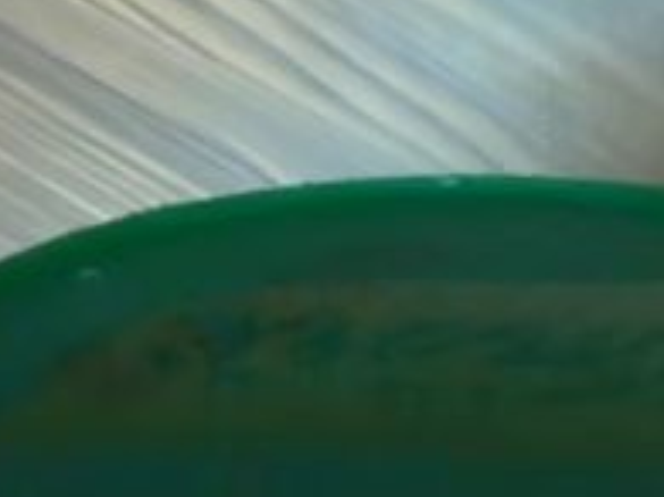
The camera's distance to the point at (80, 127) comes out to 31.1 cm.
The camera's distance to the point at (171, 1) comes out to 29.4 cm.
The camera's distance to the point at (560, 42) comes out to 26.5 cm.
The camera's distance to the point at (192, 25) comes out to 29.4 cm.
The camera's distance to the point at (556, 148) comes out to 27.1 cm.
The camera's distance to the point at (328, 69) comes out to 28.5 cm.
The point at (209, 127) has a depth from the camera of 29.9 cm.
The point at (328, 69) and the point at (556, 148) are 6.2 cm apart.
